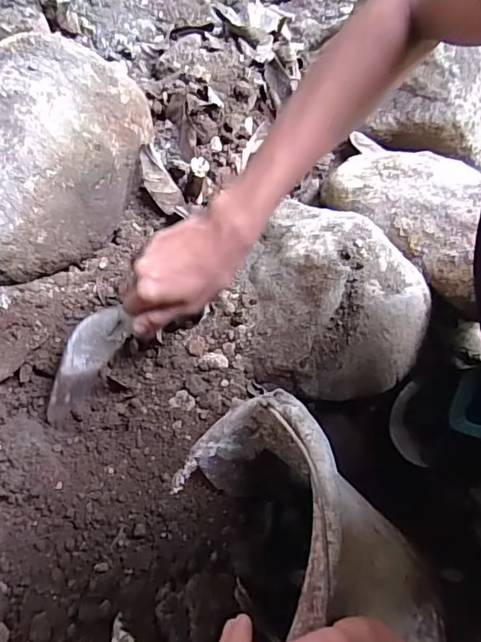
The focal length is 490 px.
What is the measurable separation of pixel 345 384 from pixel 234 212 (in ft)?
0.727

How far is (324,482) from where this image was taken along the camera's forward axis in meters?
0.314

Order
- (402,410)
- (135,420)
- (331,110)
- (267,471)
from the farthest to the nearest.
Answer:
(402,410)
(135,420)
(267,471)
(331,110)

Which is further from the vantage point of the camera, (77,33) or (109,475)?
(77,33)

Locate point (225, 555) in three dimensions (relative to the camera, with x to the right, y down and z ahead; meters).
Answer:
(-0.014, 0.201, 0.431)

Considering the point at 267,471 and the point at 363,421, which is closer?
the point at 267,471

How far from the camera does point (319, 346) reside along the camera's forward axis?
1.649 ft

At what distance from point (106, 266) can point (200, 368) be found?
0.182m

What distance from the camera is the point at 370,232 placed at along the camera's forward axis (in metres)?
0.530

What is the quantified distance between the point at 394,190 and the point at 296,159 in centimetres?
23.0

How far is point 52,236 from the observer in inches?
19.71

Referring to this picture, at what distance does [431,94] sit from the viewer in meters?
0.672

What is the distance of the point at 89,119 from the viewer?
498mm

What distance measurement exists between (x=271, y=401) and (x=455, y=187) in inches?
13.93

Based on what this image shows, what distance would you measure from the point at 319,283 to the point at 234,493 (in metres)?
0.218

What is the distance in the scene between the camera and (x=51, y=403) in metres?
0.521

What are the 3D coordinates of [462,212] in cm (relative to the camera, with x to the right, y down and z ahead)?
(24.2, -11.9, 56.0)

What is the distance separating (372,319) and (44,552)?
0.387m

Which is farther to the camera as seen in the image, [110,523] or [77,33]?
[77,33]

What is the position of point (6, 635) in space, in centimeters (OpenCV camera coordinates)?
(-19.9, 26.7, 41.1)

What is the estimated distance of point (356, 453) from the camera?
0.576 metres

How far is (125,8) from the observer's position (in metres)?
0.645

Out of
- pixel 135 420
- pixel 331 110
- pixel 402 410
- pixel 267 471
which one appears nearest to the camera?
pixel 331 110
